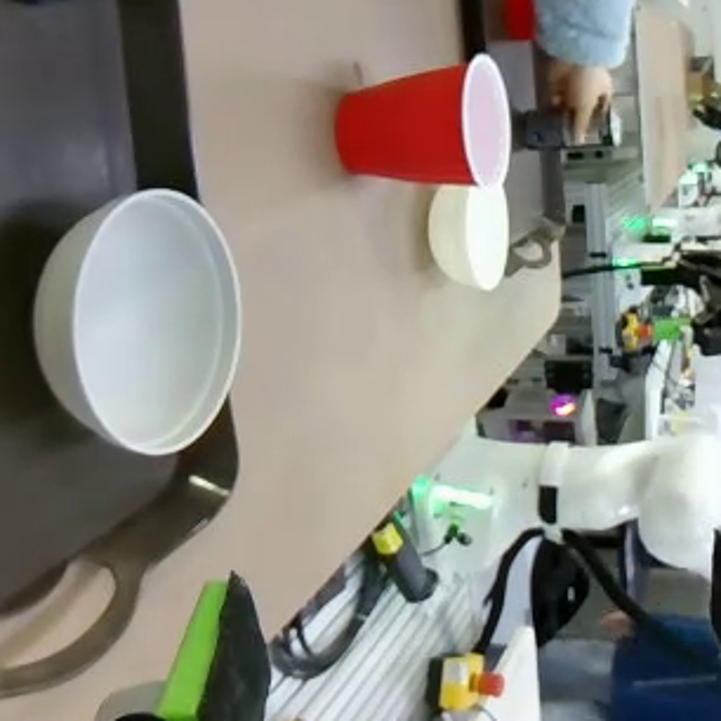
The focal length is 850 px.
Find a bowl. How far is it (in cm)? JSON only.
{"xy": [140, 300], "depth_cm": 38.4}
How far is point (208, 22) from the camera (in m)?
0.480
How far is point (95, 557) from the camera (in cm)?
37.0
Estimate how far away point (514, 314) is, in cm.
99.7
